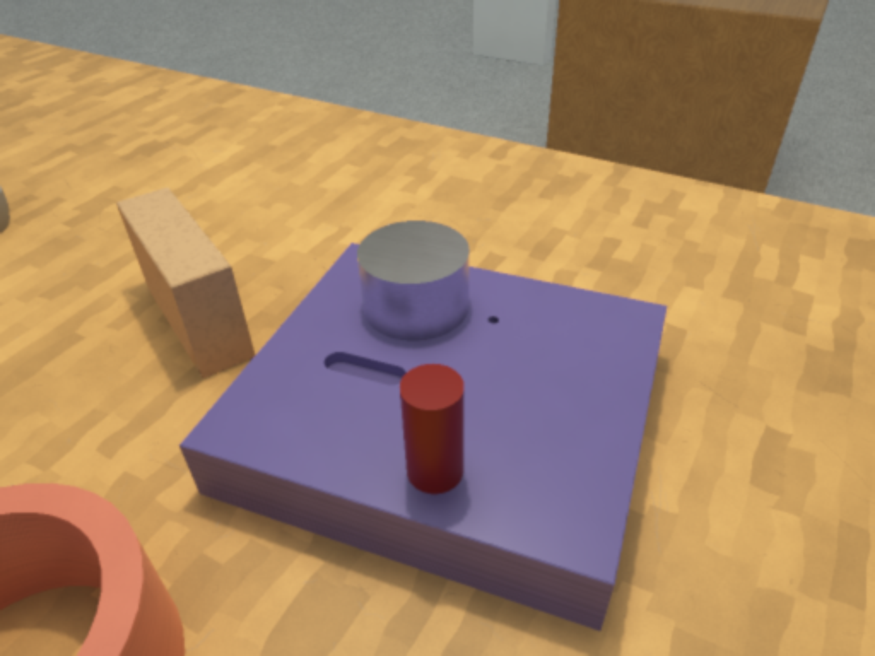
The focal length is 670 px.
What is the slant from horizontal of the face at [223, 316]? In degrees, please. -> Roughly 90 degrees
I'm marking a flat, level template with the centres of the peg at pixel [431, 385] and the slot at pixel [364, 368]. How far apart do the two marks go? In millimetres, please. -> Roughly 64mm
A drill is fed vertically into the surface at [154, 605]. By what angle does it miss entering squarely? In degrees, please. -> Roughly 90 degrees
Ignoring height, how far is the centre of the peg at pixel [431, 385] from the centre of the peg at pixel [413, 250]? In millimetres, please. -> Roughly 99mm
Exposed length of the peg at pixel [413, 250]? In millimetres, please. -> Roughly 32mm
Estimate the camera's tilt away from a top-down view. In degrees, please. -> Roughly 49 degrees
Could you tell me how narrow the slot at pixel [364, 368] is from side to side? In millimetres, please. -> Roughly 12mm
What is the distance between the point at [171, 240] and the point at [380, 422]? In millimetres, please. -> Roughly 146mm
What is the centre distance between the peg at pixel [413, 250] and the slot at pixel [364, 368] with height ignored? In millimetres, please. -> Roughly 48mm
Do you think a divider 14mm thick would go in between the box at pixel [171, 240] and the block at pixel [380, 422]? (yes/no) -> Yes
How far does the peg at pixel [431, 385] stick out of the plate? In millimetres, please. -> Roughly 45mm
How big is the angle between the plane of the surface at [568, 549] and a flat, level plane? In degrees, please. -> Roughly 0 degrees
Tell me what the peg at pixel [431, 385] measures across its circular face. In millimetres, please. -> Roughly 21mm
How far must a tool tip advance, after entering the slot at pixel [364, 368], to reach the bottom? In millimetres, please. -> Roughly 6mm
